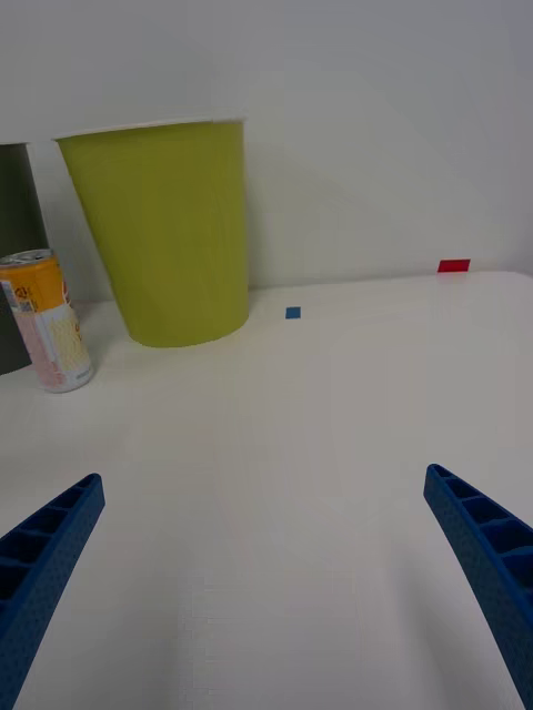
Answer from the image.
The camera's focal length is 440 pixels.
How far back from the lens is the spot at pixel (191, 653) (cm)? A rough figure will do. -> 21 cm
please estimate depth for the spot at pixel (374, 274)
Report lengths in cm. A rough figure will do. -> 66 cm
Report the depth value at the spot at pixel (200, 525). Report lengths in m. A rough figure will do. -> 0.27 m
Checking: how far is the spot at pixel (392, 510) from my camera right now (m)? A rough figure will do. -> 0.27 m
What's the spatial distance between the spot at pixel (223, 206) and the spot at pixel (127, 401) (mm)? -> 221 mm
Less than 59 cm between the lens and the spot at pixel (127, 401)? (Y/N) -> Y
